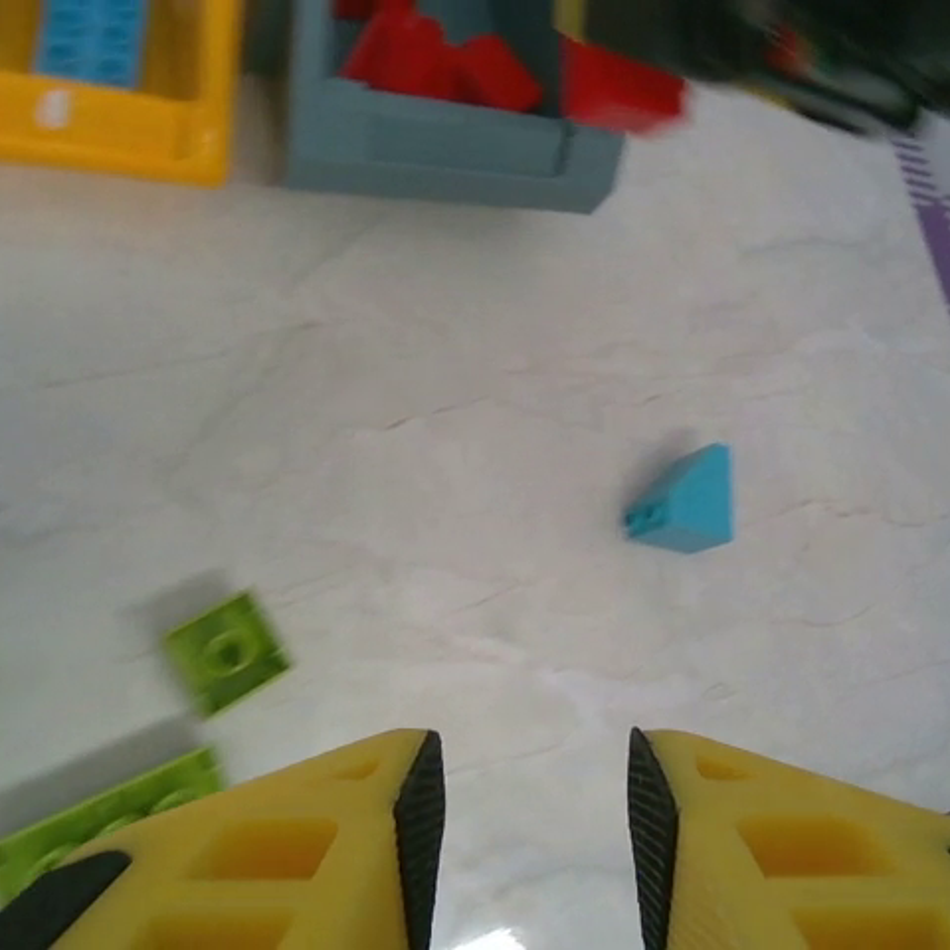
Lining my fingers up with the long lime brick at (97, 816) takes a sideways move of 0.128 m to the left.
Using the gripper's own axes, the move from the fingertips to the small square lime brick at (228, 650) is 0.100 m to the left, 0.091 m down and 0.137 m forward.
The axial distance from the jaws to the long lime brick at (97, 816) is 0.092 m.
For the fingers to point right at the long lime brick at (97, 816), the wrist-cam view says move down.
